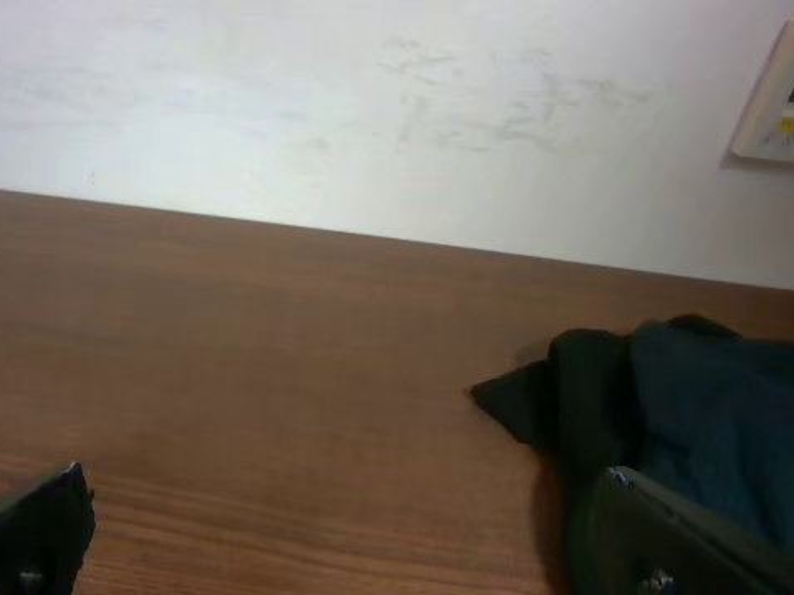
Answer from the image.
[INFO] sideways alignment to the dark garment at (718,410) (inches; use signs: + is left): -8
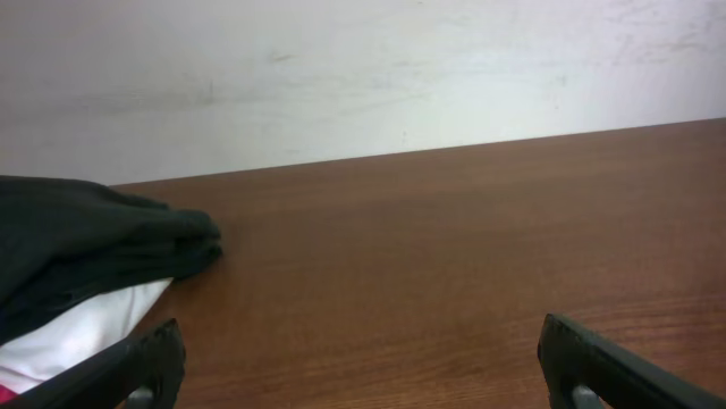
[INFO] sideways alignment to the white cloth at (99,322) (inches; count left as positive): 8
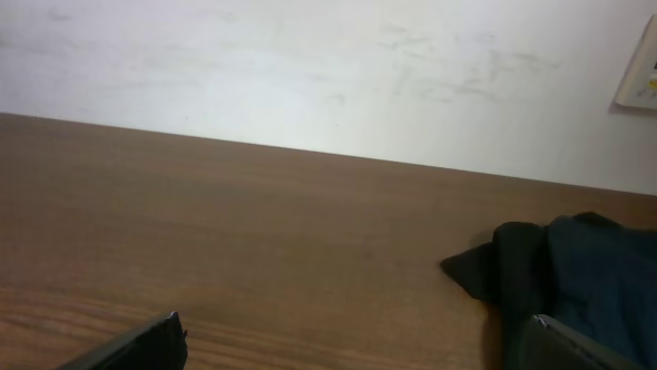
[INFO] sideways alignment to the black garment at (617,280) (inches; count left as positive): -9
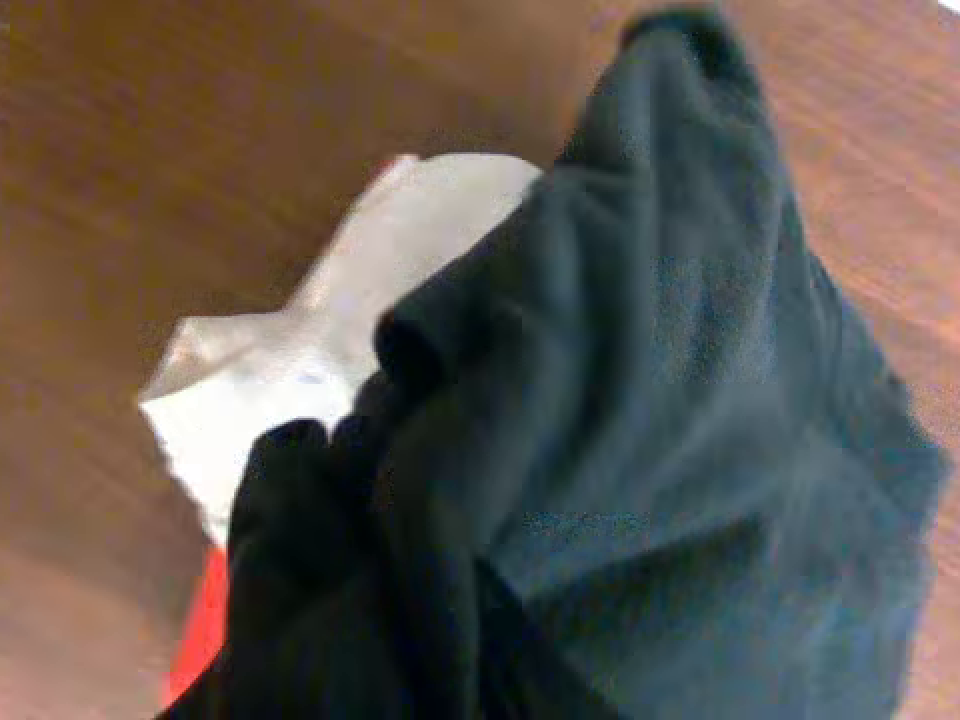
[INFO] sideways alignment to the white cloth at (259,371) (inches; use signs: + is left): 2
